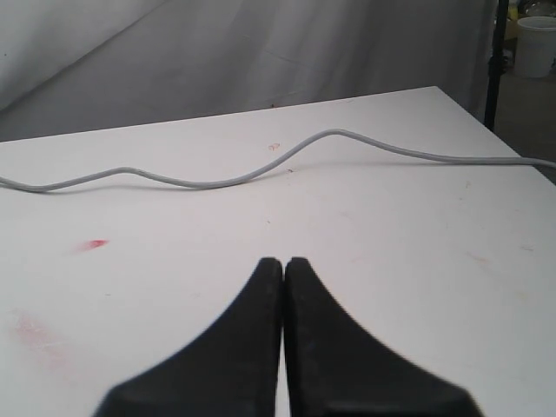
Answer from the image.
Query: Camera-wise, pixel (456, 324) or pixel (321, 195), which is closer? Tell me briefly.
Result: Comparing pixel (456, 324) and pixel (321, 195), the smaller distance from the camera belongs to pixel (456, 324).
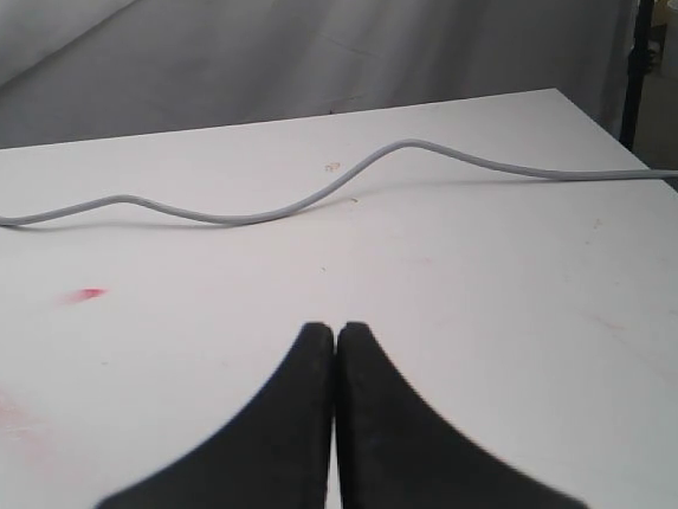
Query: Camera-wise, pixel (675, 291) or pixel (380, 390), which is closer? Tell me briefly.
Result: Comparing pixel (675, 291) and pixel (380, 390), the smaller distance from the camera belongs to pixel (380, 390).
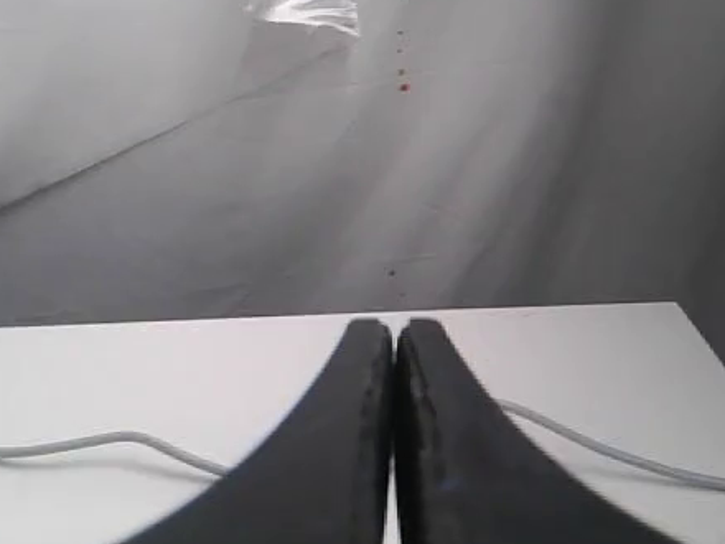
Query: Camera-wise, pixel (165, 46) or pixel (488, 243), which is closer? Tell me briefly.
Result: Comparing pixel (165, 46) and pixel (488, 243), the smaller distance from the camera belongs to pixel (165, 46).
